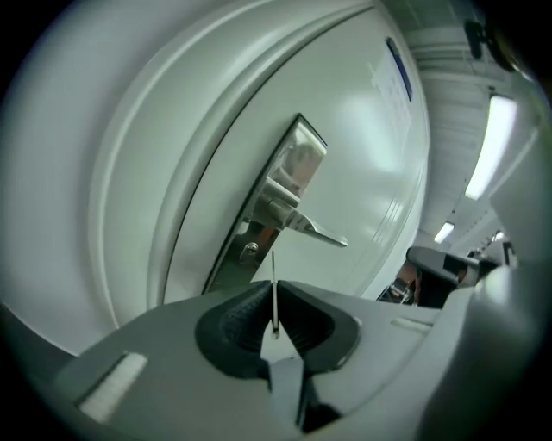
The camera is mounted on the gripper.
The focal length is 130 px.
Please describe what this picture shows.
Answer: A gripper with black fingertips is positioned in front of a pale door fitted with a shiny metal lever handle, with lit ceiling lights visible to the right.
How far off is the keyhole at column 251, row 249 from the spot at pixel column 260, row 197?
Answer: About 3.0 inches.
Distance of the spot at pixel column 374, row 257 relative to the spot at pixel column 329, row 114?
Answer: About 25.4 inches.
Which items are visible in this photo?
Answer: Door, metal handle with backplate, gripper, ceiling lights
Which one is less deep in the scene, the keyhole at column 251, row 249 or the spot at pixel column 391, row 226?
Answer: The keyhole at column 251, row 249.
